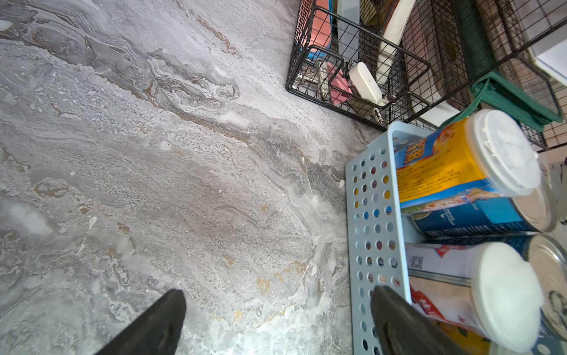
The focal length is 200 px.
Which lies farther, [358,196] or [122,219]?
[358,196]

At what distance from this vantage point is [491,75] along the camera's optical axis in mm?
226

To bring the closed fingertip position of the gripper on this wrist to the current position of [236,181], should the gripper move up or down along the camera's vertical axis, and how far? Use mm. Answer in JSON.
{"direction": "up", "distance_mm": 50}

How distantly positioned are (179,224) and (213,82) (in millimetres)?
159

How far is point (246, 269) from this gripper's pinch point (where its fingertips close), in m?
0.114

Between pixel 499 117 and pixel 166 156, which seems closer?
pixel 499 117

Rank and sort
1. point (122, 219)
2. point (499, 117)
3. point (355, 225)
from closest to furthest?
point (499, 117) → point (122, 219) → point (355, 225)

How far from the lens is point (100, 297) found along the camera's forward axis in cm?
15.8

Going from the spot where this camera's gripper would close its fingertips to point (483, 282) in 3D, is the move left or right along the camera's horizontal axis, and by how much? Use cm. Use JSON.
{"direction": "right", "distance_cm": 13.5}

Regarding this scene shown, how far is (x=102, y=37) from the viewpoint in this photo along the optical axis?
8.33 inches

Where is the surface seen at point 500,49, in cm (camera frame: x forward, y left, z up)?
(22.5, -25.2, 14.0)

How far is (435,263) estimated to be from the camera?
163mm

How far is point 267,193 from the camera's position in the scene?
0.748 ft

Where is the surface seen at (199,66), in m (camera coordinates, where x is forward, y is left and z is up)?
(0.241, 0.096, 0.130)

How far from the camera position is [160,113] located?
0.211 meters

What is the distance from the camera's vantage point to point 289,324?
0.654ft

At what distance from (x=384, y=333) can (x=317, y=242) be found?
0.484 feet

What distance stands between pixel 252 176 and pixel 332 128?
0.139 m

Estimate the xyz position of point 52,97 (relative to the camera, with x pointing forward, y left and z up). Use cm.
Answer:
(18.2, 20.8, 7.2)

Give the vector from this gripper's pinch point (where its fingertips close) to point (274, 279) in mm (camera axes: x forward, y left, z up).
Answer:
(111, 4, -44)

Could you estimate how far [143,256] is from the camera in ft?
0.571

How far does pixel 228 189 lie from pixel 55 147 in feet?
0.497

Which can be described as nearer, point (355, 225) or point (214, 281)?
point (214, 281)

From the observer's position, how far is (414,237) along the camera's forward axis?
274 millimetres

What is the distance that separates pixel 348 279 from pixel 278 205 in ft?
0.381

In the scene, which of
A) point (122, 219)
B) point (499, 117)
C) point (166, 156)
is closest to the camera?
point (499, 117)

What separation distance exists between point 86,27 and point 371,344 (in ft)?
1.370
